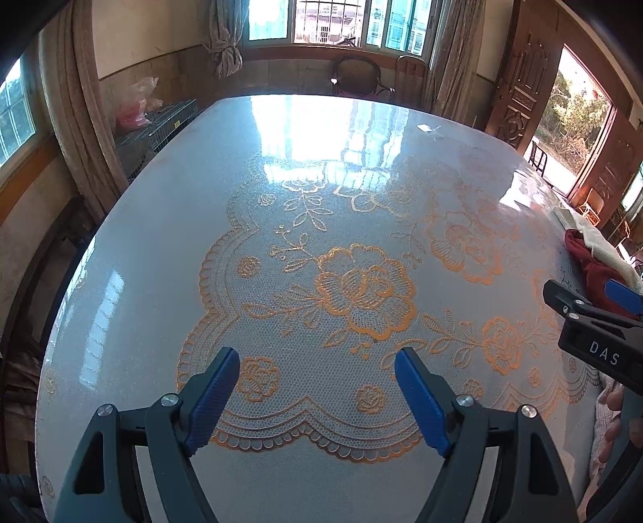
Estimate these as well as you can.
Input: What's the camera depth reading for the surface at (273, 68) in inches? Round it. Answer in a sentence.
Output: The surface at (273, 68) has a depth from the camera of 71 inches.
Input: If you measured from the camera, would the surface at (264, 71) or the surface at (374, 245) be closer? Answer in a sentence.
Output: In this photo, of the surface at (264, 71) and the surface at (374, 245), the one closer to the camera is the surface at (374, 245).
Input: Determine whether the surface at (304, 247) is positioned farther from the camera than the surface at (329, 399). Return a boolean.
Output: True
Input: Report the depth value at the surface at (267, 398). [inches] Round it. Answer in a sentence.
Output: As far as I can tell, the surface at (267, 398) is 7 inches from the camera.
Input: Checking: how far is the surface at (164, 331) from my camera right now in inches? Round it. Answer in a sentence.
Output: The camera sees the surface at (164, 331) at a depth of 8 inches.
